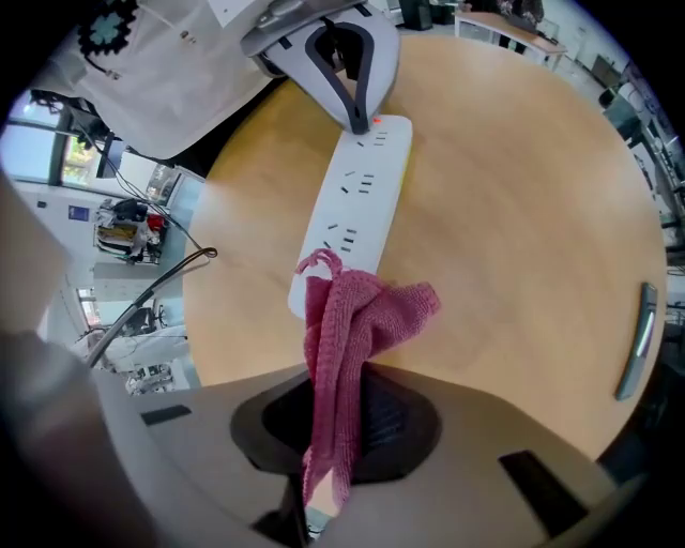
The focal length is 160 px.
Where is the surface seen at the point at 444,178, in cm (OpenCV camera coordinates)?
(9.0, -8.7, 11.1)

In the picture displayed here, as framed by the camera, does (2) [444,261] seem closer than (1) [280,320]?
Yes

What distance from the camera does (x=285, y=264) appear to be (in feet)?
0.555

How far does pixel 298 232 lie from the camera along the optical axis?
6.50 inches

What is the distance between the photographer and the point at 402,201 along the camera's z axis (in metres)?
0.124

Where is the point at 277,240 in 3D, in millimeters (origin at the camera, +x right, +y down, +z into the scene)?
(-70, -45, 175)

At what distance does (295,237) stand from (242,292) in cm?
10.5

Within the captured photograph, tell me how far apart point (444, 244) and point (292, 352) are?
17.6 cm

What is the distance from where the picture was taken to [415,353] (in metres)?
0.117

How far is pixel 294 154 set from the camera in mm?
182

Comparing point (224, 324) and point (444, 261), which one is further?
point (224, 324)

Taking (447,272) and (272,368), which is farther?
(272,368)

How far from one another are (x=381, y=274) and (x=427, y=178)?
0.094 metres

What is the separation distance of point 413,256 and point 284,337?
151 mm

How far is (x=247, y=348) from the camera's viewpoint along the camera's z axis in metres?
0.190

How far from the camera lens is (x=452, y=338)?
4.28 inches

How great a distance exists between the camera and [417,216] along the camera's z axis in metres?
0.120
